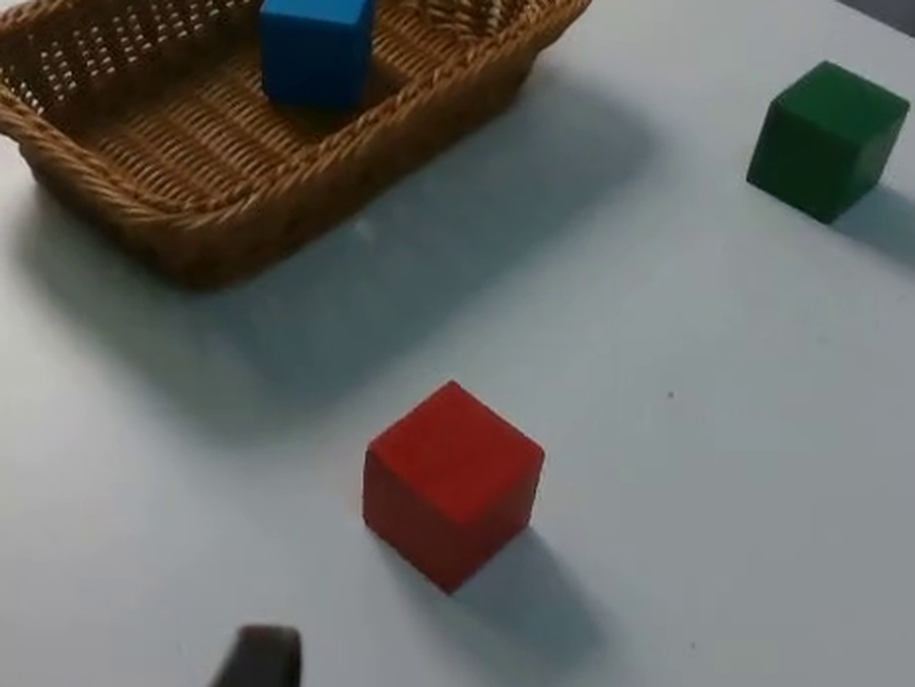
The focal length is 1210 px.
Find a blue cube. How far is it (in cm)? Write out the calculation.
Location: (318, 8)
Opposite edges: (261, 32), (372, 40)
Span in the image = √((372 - 261)² + (40 - 32)²) = 111 px
Physical span ≈ 5.8 cm
Distance = focal length · physical span / span in the image = 1210 · 5.8 / 111 = 63.2 cm
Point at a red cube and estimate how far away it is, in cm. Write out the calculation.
Location: (449, 473)
Opposite edges: (393, 547), (503, 422)
Span in the image = √((503 - 393)² + (547 - 422)²) = 167 px
Physical span ≈ 6.6 cm
Distance = focal length · physical span / span in the image = 1210 · 6.6 / 167 = 47.8 cm
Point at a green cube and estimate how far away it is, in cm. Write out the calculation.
Location: (830, 136)
Opposite edges: (795, 204), (857, 76)
Span in the image = √((857 - 795)² + (204 - 76)²) = 142 px
Physical span ≈ 6.8 cm
Distance = focal length · physical span / span in the image = 1210 · 6.8 / 142 = 57.9 cm
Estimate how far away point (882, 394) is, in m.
0.539
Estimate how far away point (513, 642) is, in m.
0.457
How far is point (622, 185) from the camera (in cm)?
62.8
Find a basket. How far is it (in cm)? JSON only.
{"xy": [120, 78], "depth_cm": 65.2}
